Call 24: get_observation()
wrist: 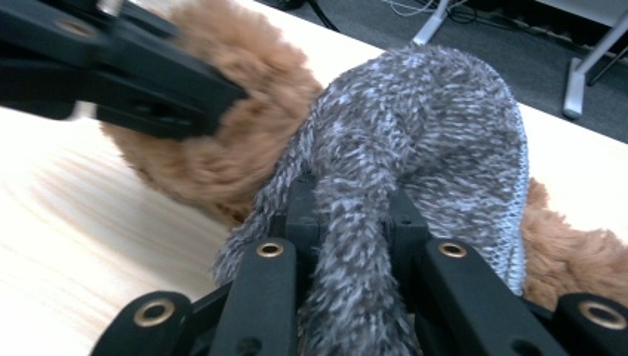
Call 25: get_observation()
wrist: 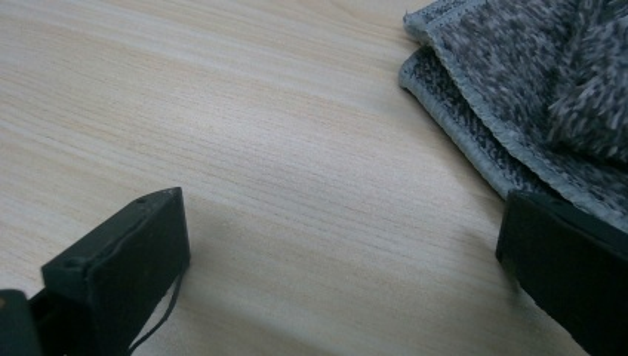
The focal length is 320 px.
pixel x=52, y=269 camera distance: 51 millimetres.
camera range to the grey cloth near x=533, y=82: 107 millimetres.
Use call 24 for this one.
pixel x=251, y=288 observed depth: 60 millimetres.
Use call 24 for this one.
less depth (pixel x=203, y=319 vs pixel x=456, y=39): Pixel x=203, y=319.
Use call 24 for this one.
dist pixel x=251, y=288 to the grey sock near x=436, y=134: 68 millimetres.
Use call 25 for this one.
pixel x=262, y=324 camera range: 89 millimetres.
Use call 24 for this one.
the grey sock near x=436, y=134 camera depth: 94 millimetres.
